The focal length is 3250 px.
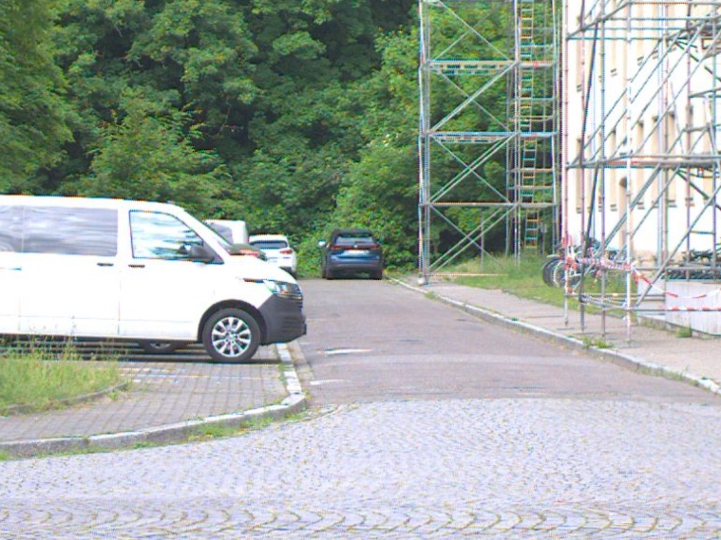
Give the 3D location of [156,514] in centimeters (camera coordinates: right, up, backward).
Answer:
(-103, -123, -1648)

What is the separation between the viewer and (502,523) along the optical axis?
16.1 m

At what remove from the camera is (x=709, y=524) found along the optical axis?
52.9 feet

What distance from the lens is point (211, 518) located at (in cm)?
1630

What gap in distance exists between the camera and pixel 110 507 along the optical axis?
16857 mm

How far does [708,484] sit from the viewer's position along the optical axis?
1902 cm

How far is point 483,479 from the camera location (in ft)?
63.1

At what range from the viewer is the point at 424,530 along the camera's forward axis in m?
15.7

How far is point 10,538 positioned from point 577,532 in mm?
2773

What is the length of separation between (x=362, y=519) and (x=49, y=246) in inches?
910

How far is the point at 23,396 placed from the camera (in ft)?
87.1

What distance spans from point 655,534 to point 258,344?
23.4 metres

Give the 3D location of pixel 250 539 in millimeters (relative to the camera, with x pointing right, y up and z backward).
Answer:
(-519, -1265, -15339)

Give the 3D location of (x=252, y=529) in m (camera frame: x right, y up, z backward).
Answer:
(-0.53, -1.25, -15.82)

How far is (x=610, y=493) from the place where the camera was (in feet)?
60.5
